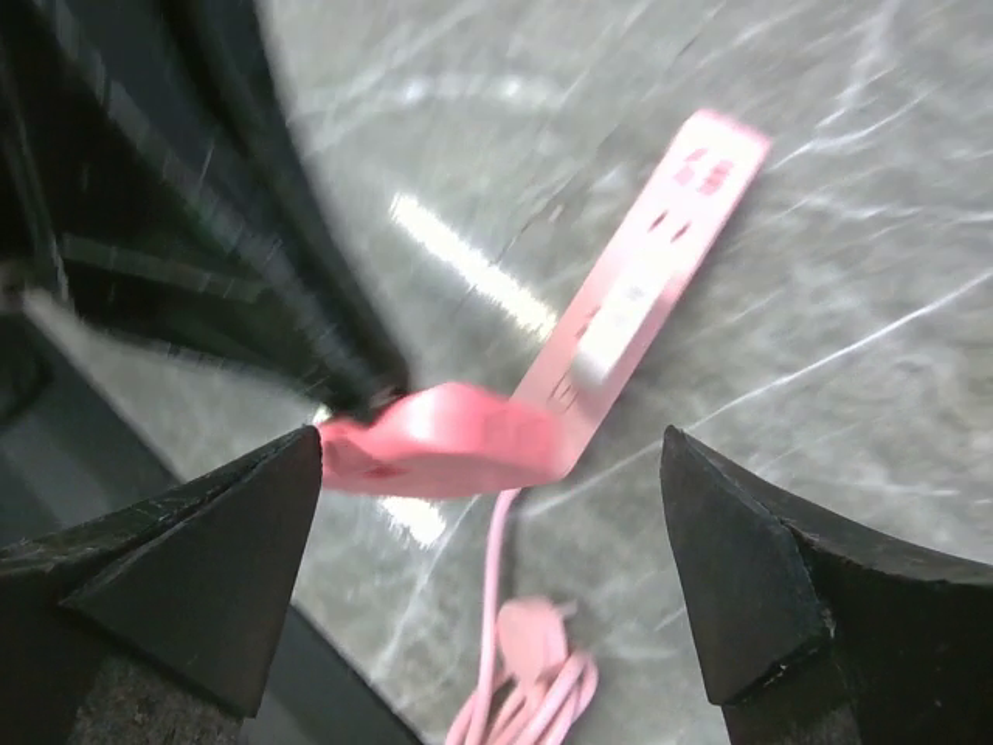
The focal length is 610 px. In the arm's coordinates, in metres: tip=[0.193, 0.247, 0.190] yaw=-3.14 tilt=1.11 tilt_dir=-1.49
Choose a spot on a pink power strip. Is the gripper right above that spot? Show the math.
Pink power strip: pixel (453, 441)
Spot straight below the gripper: (486, 445)
Offset right in the image: about -0.006 m
Offset up in the image: about 0.001 m
Image right, in the arm's axes = (cos(yaw), sin(yaw)) = (cos(-3.14), sin(-3.14)) = (-1.000, -0.002)
Image up, in the arm's axes = (-sin(yaw), cos(yaw)) = (0.002, -1.000)
Move = offset right * image right + offset up * image up = -0.006 * (-1.000, -0.002) + 0.001 * (0.002, -1.000) = (0.006, -0.001) m
Target = tip + move = (0.193, 0.247) + (0.006, -0.001) = (0.199, 0.246) m
Length of the move = sqrt(0.006^2 + (-0.001)^2) = 0.006 m
Lined up (within 0.02 m)? 0.006 < 0.02, so yes
